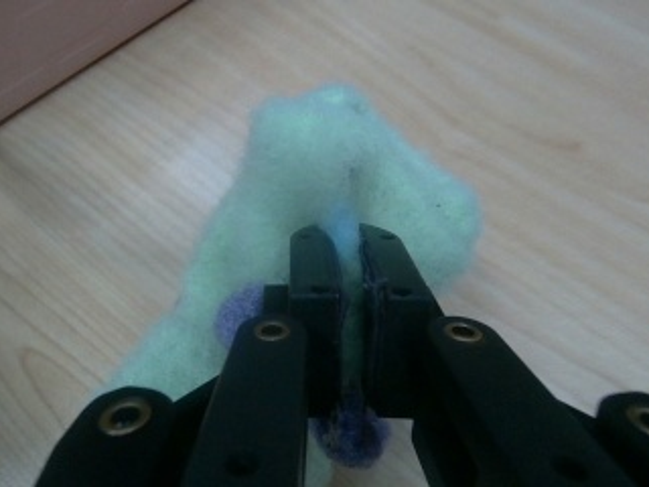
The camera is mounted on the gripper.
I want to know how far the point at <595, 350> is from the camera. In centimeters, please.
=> 17.3 cm, roughly.
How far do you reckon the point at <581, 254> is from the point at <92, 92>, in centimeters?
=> They're about 22.9 cm apart.
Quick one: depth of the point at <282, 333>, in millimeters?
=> Looks like 66 mm.
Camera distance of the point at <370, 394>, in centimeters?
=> Somewhere near 7.6 cm.
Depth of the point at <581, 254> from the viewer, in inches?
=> The depth is 7.5 in.
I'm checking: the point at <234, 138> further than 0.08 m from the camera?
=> Yep.
